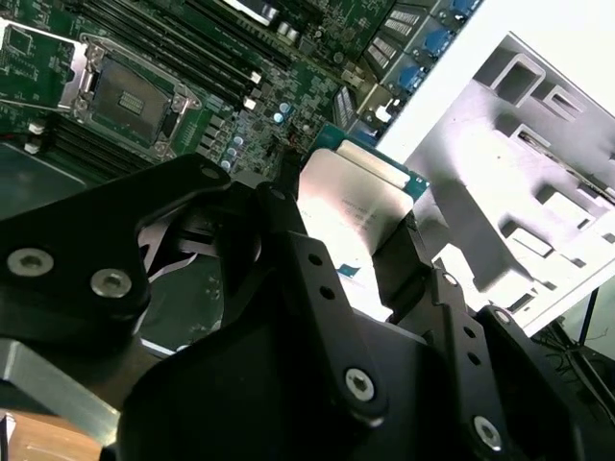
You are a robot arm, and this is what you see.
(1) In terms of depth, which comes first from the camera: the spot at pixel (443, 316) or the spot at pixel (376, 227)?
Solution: I'd say the spot at pixel (443, 316).
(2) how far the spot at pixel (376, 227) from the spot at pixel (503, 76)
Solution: It's about 0.209 m.
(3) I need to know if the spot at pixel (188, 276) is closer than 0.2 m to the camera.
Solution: no
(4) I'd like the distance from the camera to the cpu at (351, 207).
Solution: Maybe 0.145 m.
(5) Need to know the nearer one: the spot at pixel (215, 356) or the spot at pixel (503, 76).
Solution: The spot at pixel (215, 356), it seems.
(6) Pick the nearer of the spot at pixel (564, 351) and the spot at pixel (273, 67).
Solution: Closer: the spot at pixel (273, 67)
